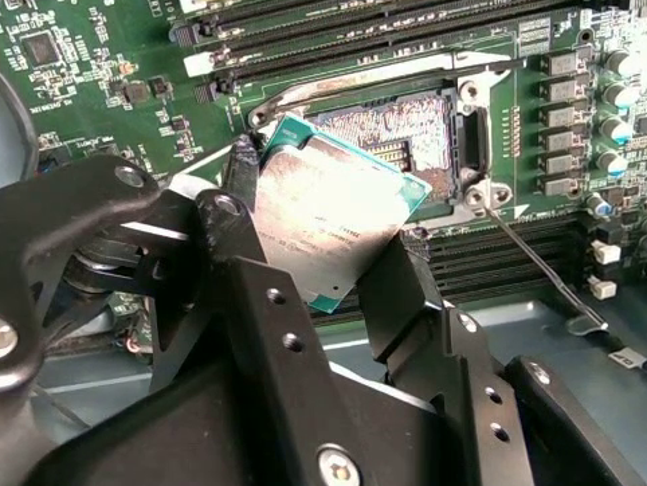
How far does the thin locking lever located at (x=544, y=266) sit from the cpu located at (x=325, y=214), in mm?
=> Roughly 152 millimeters
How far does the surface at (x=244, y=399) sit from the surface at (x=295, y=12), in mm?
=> Roughly 154 millimeters
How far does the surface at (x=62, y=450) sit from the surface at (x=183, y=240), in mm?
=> Roughly 60 millimeters
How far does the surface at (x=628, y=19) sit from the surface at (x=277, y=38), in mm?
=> Roughly 129 millimeters
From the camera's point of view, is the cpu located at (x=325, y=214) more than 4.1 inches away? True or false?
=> True
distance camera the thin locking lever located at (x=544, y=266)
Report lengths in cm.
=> Roughly 25 centimeters
